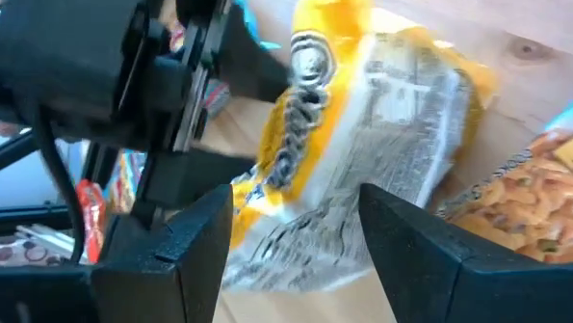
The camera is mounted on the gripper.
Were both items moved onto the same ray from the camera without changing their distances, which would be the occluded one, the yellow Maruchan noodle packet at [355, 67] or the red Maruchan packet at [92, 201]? the red Maruchan packet
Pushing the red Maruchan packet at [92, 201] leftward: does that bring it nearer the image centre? no
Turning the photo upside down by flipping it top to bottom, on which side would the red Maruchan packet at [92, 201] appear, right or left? left
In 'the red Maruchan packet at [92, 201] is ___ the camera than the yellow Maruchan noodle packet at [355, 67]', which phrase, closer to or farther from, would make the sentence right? farther from
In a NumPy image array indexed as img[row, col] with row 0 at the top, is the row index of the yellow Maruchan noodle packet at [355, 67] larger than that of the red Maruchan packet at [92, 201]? no
